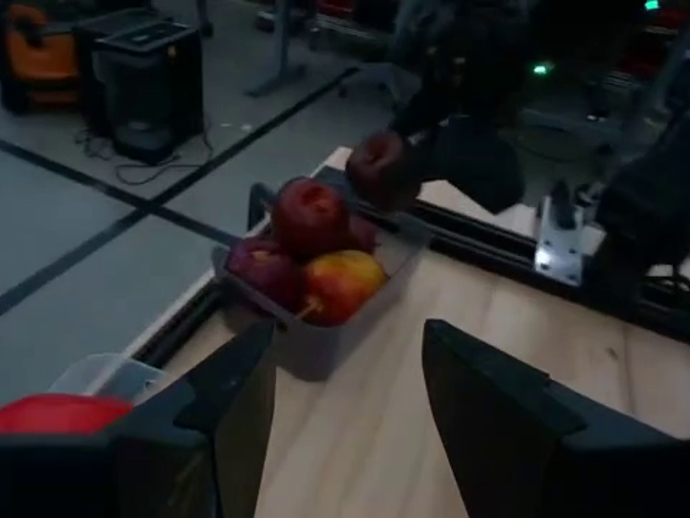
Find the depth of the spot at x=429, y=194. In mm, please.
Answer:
About 662 mm.
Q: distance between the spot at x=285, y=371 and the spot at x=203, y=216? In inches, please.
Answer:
About 64.6 in.
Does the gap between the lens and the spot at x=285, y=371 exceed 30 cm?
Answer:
Yes.
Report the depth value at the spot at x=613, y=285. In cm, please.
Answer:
About 51.9 cm.
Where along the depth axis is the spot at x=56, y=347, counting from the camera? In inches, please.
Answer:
About 52.8 in.
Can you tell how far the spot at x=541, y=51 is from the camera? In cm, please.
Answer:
About 28.7 cm.
